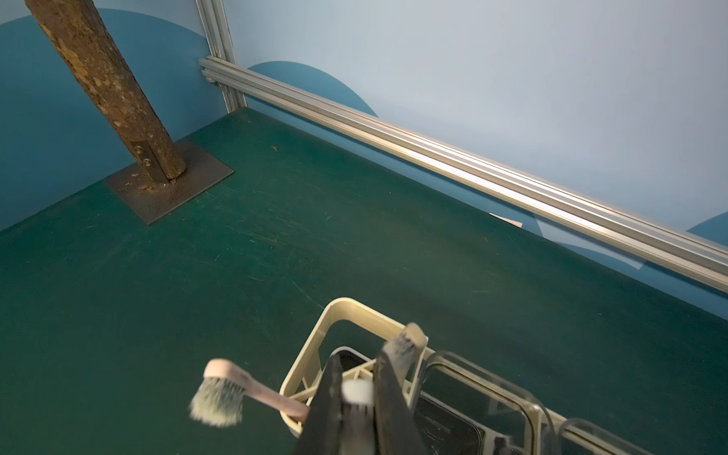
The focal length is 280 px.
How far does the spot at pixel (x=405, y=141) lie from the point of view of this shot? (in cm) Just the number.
41
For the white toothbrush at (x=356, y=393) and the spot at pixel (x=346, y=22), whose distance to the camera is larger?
spot at pixel (x=346, y=22)
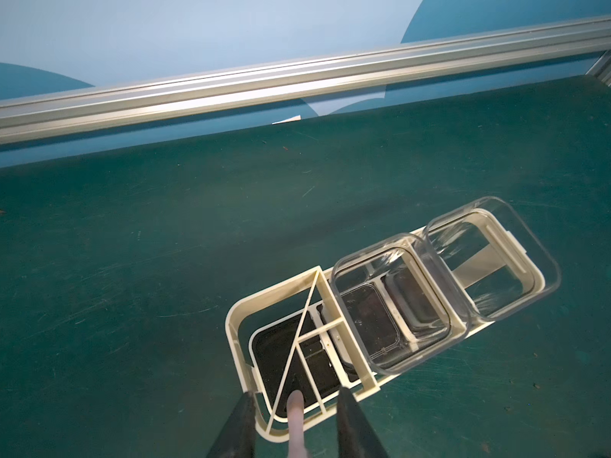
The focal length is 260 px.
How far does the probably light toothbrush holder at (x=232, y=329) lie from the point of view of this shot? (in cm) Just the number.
16
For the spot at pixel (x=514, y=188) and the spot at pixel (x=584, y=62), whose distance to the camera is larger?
spot at pixel (x=584, y=62)
